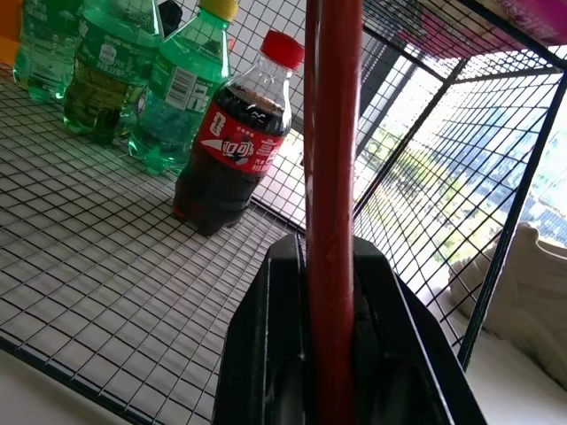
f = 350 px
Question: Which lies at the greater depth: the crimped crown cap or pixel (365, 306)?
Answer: Not in frame

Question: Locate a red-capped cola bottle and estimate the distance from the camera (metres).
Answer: (232, 136), 0.238 metres

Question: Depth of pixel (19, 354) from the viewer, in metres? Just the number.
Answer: 0.135

